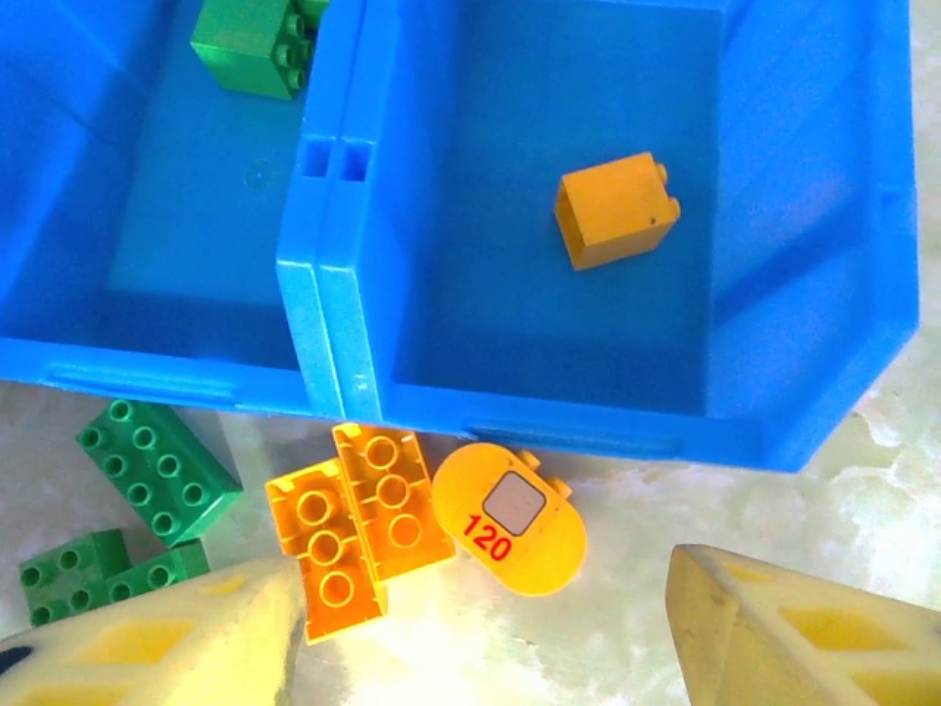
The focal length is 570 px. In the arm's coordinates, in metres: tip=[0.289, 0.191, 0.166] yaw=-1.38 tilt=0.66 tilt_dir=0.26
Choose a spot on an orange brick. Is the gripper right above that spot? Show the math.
Orange brick: pixel (384, 462)
Spot straight below the gripper: (504, 526)
Offset right in the picture ≈ -0.048 m
Offset up in the picture ≈ 0.026 m
Picture right, in the arm's axes = (cos(yaw), sin(yaw)) = (cos(-1.38), sin(-1.38)) = (0.190, -0.982)
Picture up, in the arm's axes = (-sin(yaw), cos(yaw)) = (0.982, 0.190)
Move = offset right × picture right + offset up × picture up = -0.048 × (0.190, -0.982) + 0.026 × (0.982, 0.190) = (0.016, 0.052) m
Target = tip + move = (0.289, 0.191) + (0.016, 0.052) = (0.305, 0.243) m
Length of the move = √(0.016² + 0.052²) = 0.054 m
Lined up (within 0.02 m)? 0.054 ≥ 0.02, so no
